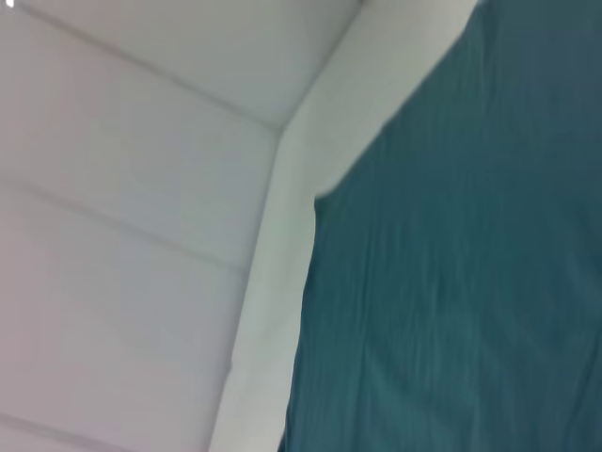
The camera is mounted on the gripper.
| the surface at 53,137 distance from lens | 115.7 cm |
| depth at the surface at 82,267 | 105.4 cm |
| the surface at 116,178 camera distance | 118.2 cm |
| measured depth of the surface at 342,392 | 58.4 cm |
